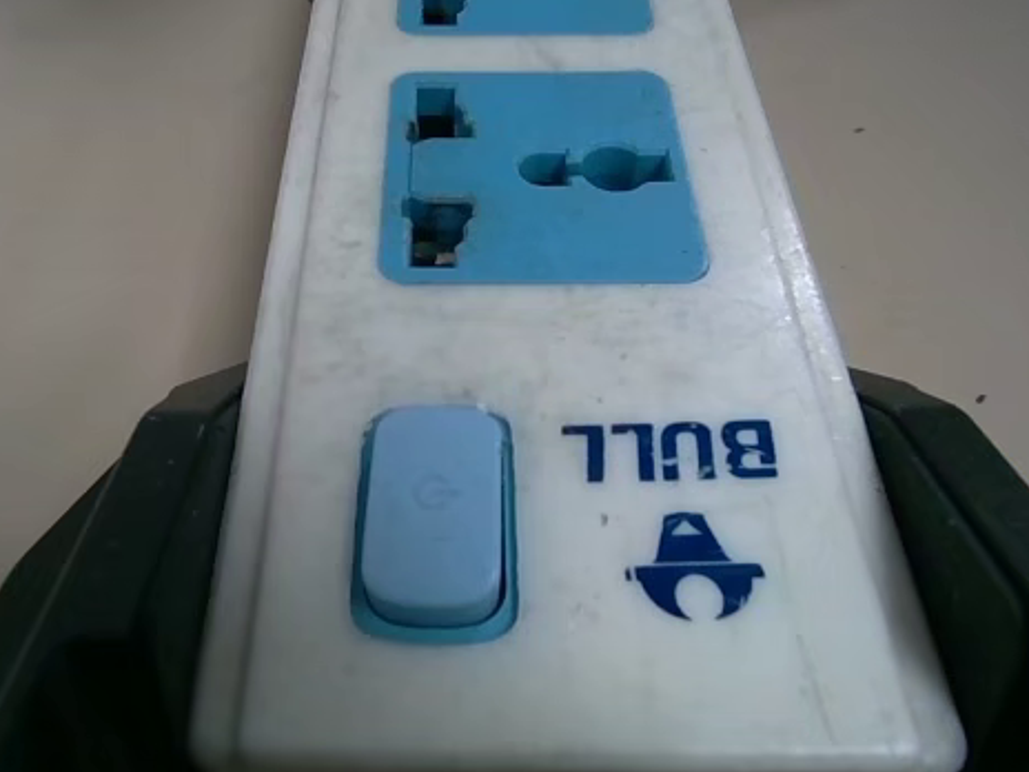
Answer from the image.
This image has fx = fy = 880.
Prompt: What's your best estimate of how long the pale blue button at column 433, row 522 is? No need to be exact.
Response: 2 centimetres

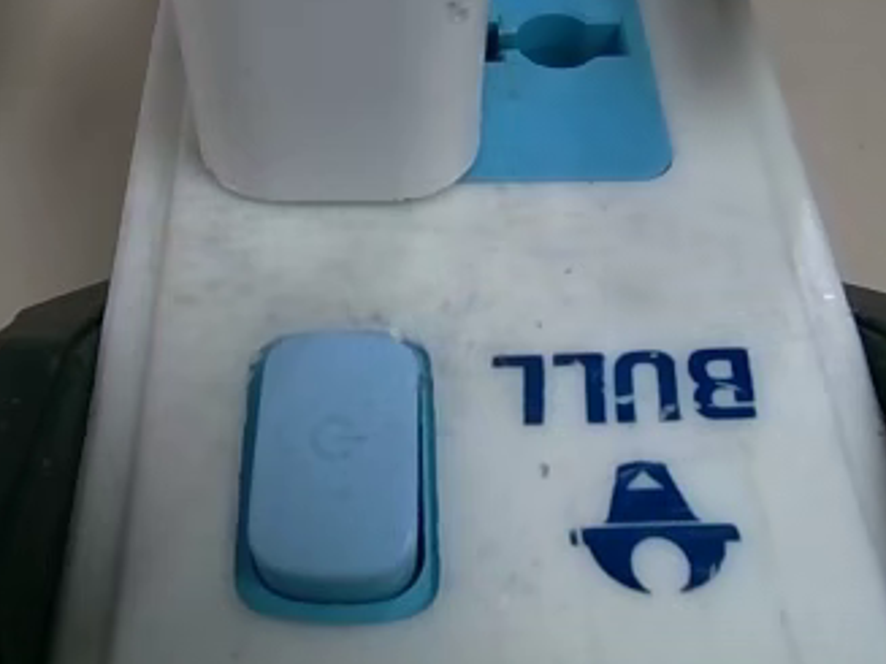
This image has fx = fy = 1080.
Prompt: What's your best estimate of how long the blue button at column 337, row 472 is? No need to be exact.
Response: 2 centimetres

